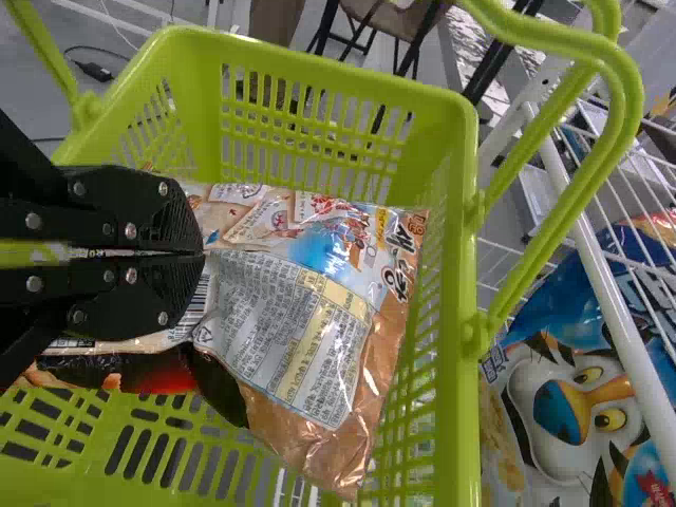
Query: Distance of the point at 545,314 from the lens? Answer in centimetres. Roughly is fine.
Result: 42 cm.
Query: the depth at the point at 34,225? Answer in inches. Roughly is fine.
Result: 4 in.
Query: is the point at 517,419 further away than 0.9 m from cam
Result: No.
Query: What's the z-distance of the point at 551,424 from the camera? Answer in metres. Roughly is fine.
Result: 0.36 m.
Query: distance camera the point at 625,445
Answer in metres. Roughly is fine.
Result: 0.32 m.
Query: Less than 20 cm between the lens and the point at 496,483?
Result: No.
